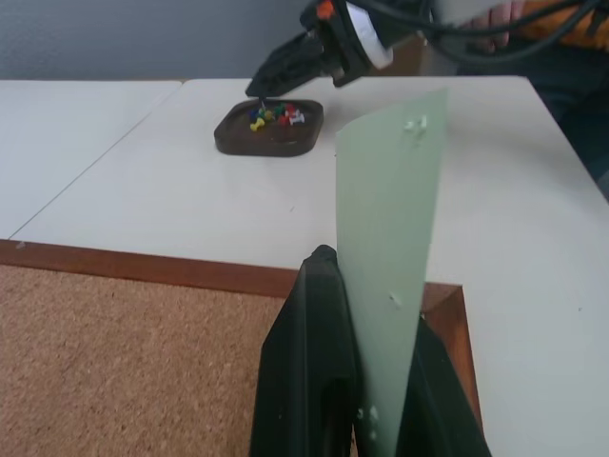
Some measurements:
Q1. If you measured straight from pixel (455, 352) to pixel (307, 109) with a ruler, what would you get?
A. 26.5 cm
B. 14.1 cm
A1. A

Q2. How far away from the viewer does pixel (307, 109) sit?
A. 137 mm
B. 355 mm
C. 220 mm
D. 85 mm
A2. B

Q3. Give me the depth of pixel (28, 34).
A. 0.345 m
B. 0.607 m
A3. B

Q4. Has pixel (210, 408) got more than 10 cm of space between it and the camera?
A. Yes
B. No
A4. A

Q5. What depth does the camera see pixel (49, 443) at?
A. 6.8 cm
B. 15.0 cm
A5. B

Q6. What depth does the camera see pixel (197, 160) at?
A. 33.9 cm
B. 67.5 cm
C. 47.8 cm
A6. A

